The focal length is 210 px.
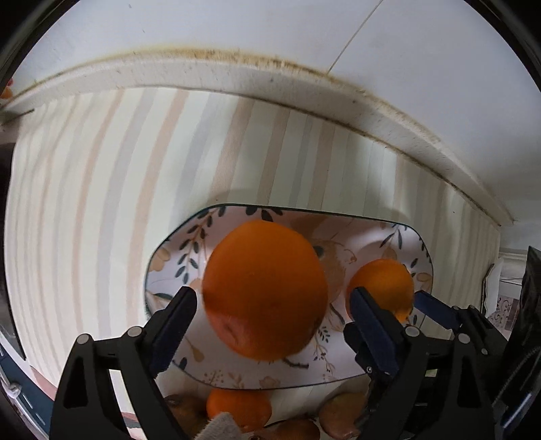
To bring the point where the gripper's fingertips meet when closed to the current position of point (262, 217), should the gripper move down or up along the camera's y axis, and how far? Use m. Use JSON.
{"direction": "up", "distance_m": 0.043}

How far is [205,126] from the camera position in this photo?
161mm

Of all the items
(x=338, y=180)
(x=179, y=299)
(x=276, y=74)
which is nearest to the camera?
(x=179, y=299)

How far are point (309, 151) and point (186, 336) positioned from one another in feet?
0.64

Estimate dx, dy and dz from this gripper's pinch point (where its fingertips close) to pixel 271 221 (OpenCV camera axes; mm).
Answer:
(0, -41, 18)

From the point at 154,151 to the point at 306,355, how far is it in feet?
0.77

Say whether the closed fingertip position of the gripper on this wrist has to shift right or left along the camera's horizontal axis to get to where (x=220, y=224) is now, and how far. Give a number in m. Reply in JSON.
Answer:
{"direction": "left", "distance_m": 0.036}

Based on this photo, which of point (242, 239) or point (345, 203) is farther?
point (345, 203)

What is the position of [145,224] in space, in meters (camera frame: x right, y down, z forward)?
(-0.107, -0.004, 0.155)

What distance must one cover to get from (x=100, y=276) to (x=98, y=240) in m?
0.03

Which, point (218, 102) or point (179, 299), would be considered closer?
point (179, 299)

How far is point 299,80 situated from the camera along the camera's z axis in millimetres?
133

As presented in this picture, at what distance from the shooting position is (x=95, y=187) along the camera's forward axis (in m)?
0.14

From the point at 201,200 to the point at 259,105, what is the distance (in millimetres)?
103

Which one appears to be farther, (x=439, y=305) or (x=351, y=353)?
(x=351, y=353)

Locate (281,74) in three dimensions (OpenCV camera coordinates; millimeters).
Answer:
(8, -122, 130)

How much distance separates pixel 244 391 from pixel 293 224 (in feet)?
0.51

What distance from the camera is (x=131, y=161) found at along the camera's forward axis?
15.0cm

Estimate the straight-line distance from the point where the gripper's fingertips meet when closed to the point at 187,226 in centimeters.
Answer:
6.8

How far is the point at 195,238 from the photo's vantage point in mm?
144

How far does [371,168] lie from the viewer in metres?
0.19

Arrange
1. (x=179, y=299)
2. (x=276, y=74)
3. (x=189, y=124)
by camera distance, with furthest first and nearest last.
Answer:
(x=189, y=124) → (x=276, y=74) → (x=179, y=299)

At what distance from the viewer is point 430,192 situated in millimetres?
205

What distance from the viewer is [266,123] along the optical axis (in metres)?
0.17

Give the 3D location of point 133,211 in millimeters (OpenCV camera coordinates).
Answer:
(-120, -16, 152)

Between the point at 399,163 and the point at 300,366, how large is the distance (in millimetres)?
238

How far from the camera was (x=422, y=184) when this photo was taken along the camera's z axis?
20.2cm
